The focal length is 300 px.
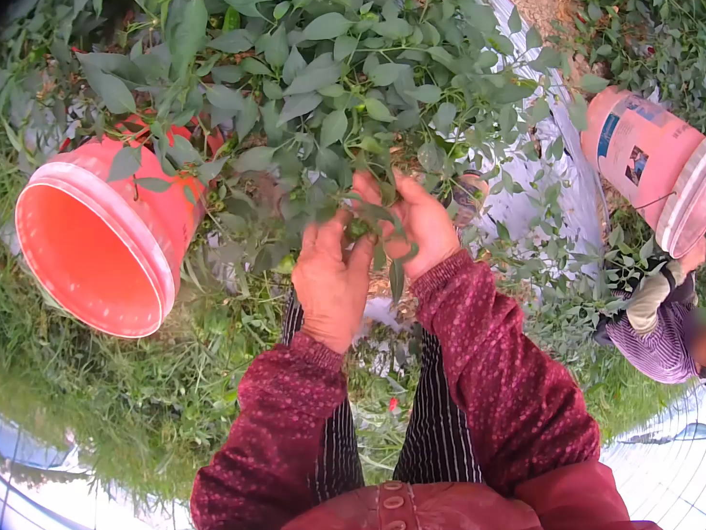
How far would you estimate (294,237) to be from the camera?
1.084ft

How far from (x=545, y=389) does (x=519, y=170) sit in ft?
1.776

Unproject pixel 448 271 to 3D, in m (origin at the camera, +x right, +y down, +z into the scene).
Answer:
(0.088, 0.006, 0.265)

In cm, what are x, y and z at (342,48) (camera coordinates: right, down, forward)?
(-1.2, -18.4, 20.2)

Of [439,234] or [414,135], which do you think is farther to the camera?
[414,135]

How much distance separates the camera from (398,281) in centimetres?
27.8

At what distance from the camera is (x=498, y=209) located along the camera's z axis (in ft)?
2.145

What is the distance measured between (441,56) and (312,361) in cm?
30.9

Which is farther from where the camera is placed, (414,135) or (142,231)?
(414,135)

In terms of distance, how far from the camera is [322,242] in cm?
27.2

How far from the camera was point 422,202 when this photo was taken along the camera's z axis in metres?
0.275

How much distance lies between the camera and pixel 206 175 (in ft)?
0.884

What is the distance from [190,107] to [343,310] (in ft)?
0.724

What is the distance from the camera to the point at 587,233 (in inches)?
27.72

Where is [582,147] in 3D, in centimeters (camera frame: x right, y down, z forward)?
(60.3, -32.6, 57.0)

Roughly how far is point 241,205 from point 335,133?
0.188m

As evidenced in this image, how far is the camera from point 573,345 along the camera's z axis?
2.773ft

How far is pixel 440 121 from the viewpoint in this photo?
26.5 centimetres

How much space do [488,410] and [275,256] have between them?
0.926 feet

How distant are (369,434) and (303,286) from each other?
4.970ft
